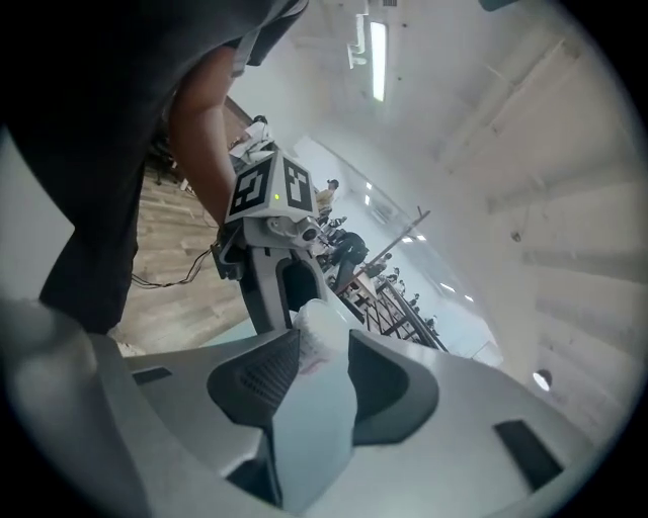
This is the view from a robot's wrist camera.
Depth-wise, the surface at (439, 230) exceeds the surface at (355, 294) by 1.5 ft.
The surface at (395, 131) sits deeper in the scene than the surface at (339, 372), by 6.9 ft.
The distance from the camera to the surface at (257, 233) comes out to 0.5 ft.
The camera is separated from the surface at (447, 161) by 7.2 ft.
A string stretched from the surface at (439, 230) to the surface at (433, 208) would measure 1.5 ft.
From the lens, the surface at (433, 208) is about 8.7 ft away.
